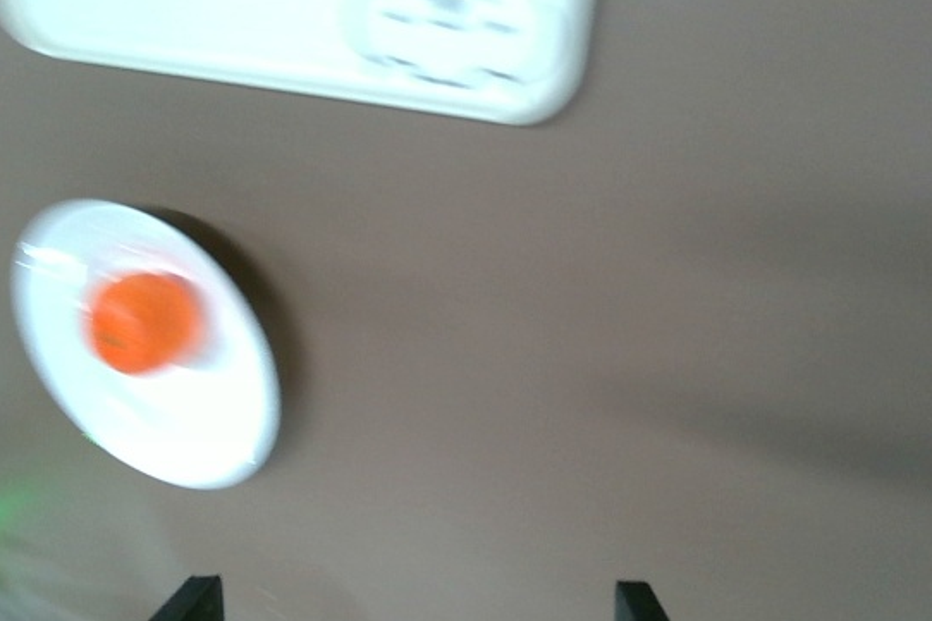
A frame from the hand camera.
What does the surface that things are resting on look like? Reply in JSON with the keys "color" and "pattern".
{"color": "grayish brown", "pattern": "plain"}
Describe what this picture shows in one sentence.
A round orange object sits on a white plate, with part of a white object with rounded corners at the top and two dark gripper tips at the bottom edge.
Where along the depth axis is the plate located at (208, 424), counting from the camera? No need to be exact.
Depth: 51 cm.
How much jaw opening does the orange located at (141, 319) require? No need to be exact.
Something like 8 cm.
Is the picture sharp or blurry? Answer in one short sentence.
The picture is blurry.
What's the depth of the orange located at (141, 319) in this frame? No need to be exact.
Around 43 cm.
